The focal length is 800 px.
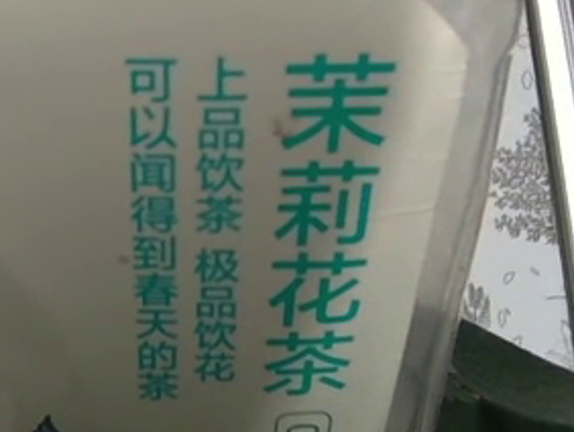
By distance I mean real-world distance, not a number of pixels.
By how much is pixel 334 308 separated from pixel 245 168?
0.014 metres

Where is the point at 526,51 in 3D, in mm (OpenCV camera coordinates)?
(97, -68, 343)

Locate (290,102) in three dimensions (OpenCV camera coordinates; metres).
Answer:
(0.000, -0.007, 0.051)

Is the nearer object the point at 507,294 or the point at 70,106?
the point at 70,106

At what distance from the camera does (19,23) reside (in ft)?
0.156

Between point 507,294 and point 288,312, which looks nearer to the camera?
point 288,312

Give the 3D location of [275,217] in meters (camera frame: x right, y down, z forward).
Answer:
(-0.001, 0.000, 0.055)

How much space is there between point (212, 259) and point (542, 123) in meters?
0.305

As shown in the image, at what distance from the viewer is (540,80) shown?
0.341 metres

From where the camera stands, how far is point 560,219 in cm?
33.3

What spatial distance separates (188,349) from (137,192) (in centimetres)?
1.4

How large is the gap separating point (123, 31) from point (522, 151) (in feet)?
1.010

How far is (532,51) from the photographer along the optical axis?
0.343 metres

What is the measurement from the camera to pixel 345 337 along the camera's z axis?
0.063m

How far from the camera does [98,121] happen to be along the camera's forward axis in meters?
0.051

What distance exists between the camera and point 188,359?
0.062 meters

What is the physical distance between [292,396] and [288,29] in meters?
0.031

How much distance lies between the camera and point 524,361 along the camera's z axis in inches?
3.63

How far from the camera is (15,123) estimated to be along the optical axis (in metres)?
0.051

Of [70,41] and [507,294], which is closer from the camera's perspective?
[70,41]
